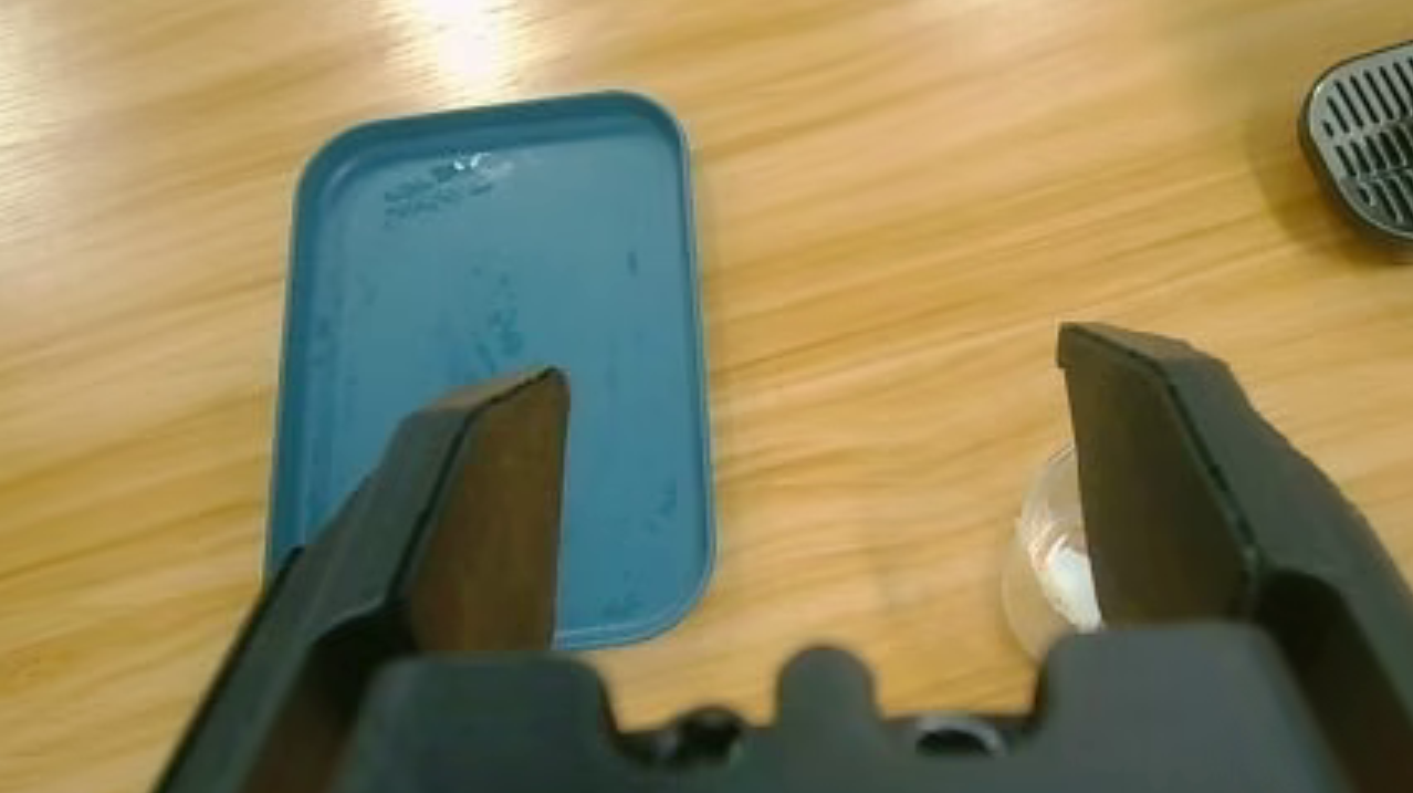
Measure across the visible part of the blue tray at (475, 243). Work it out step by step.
Actual size ≈ 17.1 cm
Edge pixels: (283, 369), (701, 369)
Size in pixels = 701 − 283 = 418 px
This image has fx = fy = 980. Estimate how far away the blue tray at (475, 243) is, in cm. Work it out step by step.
Distance from the camera = focal length × actual size ÷ size in pixels = 980 × 17.1 ÷ 418 = 40.1 cm
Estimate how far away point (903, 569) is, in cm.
36.1
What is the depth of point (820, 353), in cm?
39.1
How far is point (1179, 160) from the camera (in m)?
0.40
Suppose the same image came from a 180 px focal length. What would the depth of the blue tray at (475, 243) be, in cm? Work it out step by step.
Distance from the camera = focal length × actual size ÷ size in pixels = 180 × 17.1 ÷ 418 = 7.4 cm
